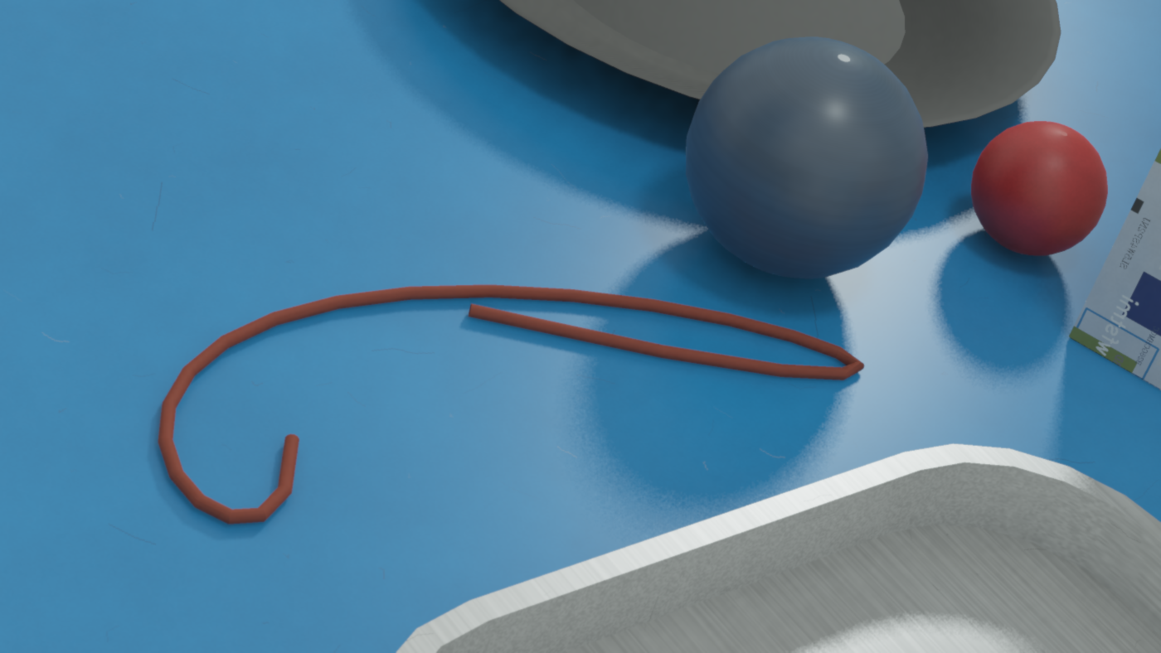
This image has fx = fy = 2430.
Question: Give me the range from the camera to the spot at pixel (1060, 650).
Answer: Roughly 58.5 centimetres

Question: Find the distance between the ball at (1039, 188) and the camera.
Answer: Roughly 69.8 centimetres

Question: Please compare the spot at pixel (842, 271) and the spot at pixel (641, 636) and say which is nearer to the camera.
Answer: The spot at pixel (641, 636)

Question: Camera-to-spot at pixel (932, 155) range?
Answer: Roughly 75.6 centimetres

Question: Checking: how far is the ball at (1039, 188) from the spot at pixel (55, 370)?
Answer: Roughly 28.9 centimetres

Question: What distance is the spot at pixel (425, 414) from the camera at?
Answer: Roughly 59.8 centimetres

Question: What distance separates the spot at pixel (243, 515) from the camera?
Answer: Roughly 54.9 centimetres

